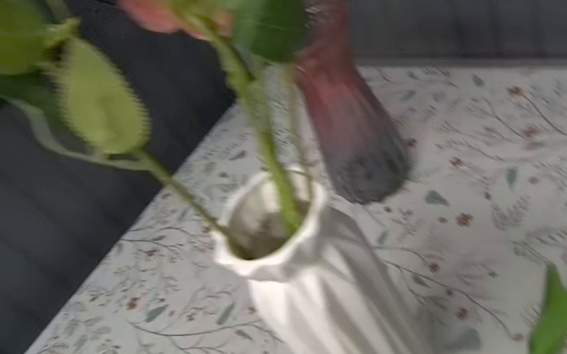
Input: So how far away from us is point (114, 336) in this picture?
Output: 25.3 inches.
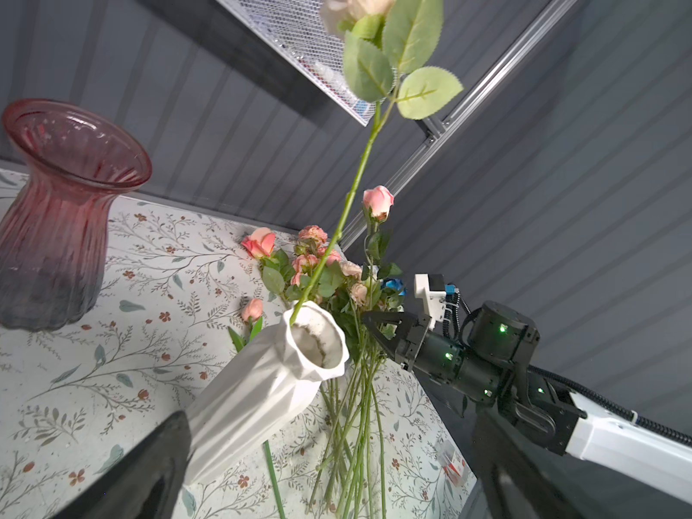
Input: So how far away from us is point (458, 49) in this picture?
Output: 27.4 inches.
